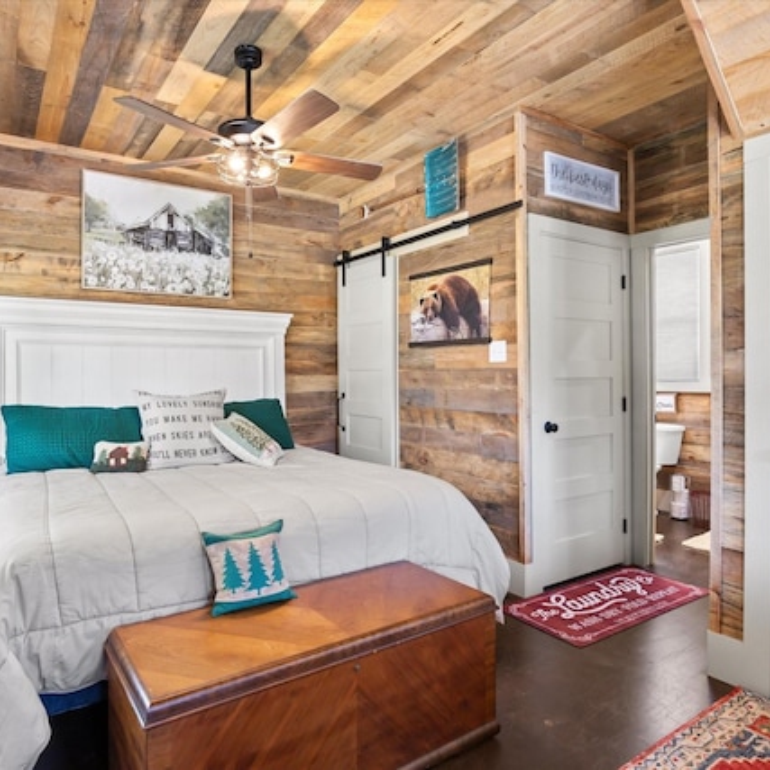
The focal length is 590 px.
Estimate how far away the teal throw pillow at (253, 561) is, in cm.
188.7
